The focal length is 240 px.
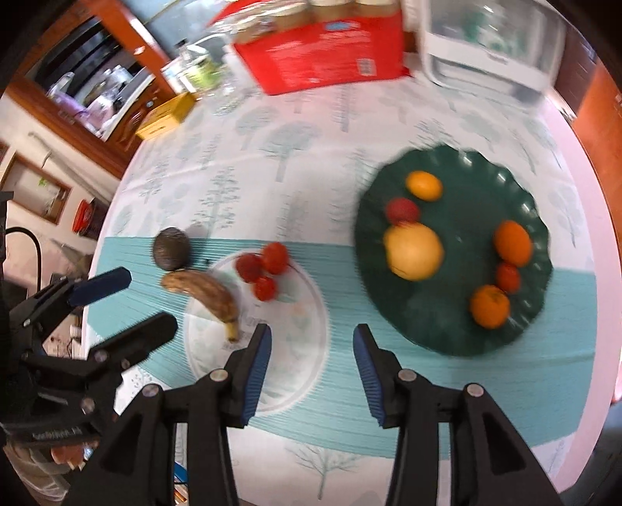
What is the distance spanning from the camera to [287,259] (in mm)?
260

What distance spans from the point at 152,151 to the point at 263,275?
0.530 m

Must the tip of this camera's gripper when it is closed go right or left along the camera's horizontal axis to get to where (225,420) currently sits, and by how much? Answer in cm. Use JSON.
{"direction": "left", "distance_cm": 3.0}

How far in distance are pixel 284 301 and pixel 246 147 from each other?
10.59 inches

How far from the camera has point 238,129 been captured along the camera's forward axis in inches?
14.89

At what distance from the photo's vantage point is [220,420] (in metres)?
0.057

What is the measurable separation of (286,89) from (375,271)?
0.391 m

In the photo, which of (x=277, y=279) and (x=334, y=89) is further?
(x=334, y=89)

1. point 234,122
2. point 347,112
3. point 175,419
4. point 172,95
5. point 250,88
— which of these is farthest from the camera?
point 172,95

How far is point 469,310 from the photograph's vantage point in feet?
0.649

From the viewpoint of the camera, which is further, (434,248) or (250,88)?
(250,88)

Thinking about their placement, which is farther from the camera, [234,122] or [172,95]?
[172,95]

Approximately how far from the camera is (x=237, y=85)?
1.282 ft

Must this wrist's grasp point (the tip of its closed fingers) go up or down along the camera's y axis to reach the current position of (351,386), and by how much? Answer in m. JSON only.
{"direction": "down", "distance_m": 0.085}

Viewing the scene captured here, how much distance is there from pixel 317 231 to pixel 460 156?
0.676ft

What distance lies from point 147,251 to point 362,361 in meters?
0.422

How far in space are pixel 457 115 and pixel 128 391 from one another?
0.742m

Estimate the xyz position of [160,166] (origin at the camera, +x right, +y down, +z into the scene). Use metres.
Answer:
(-0.349, -0.233, 0.429)

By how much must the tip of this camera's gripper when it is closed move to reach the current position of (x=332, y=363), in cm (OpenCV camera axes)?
(2.0, 6.2, 10.2)

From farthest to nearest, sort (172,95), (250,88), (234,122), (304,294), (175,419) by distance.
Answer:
(172,95) → (250,88) → (234,122) → (304,294) → (175,419)

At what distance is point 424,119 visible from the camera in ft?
0.920

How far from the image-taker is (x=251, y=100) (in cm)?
40.4

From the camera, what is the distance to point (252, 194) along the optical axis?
31.9 cm

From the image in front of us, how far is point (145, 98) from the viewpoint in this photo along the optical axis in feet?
3.225

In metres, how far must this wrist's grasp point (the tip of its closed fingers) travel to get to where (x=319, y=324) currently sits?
0.120

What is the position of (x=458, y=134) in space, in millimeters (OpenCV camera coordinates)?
(215, -195, 259)

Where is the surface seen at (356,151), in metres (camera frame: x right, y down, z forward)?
(0.061, -0.159, 0.294)
